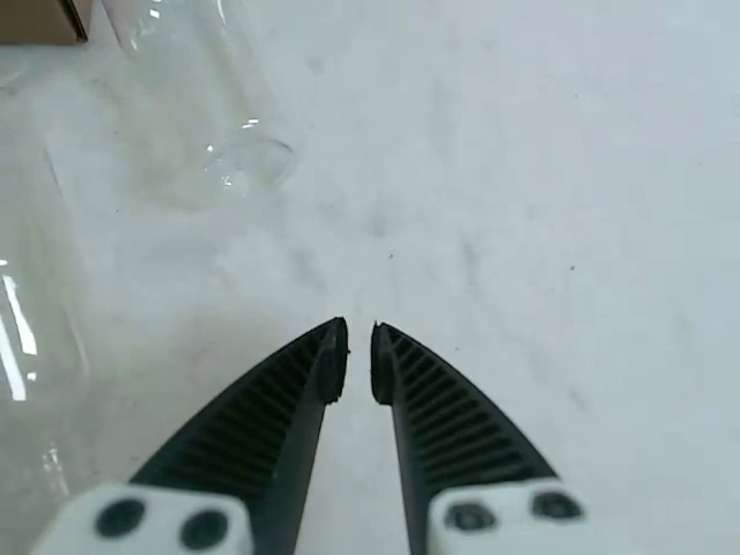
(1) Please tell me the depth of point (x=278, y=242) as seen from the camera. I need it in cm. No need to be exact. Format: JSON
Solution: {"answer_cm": 21}
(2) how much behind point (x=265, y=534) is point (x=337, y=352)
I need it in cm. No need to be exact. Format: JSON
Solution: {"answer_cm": 5}
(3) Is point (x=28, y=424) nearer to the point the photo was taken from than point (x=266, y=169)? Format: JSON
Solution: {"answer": true}
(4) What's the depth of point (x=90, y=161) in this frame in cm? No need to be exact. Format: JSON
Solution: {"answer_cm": 21}
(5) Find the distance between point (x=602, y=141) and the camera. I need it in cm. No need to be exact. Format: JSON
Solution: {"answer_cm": 25}
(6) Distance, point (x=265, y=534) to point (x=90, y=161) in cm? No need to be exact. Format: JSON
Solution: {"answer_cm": 18}
